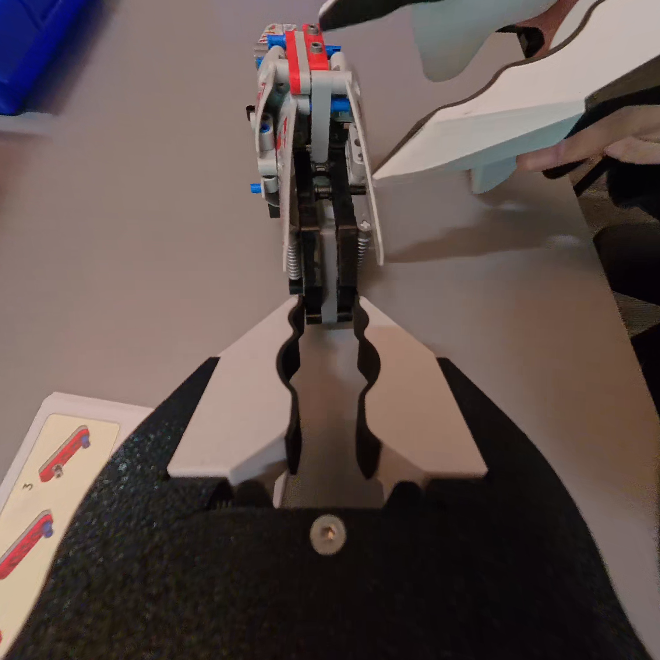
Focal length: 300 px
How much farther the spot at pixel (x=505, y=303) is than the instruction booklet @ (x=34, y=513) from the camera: 5.9cm.
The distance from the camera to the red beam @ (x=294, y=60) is 11.5cm.
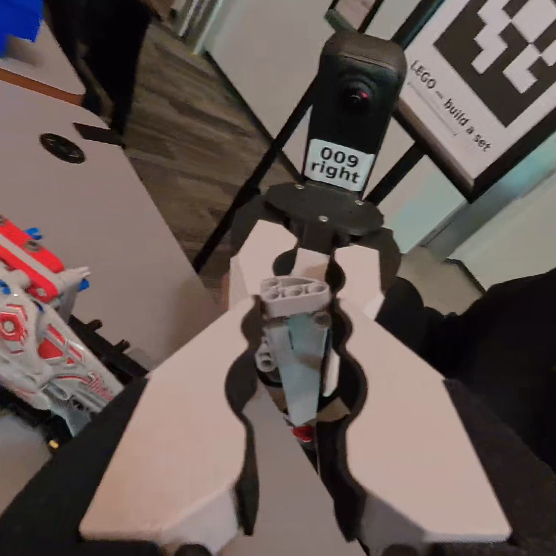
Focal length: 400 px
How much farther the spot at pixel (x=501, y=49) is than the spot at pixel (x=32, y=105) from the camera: 16.0cm.
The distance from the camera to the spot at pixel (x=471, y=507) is 5.9cm.
